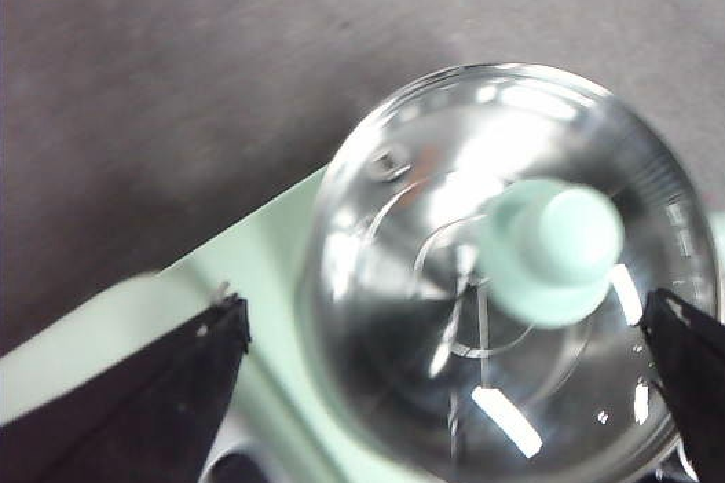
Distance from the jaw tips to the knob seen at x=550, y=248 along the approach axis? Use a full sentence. Along where the gripper points, the separation between its tips and the knob seen at x=550, y=248 is 0.061 meters.
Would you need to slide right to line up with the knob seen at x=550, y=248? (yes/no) yes
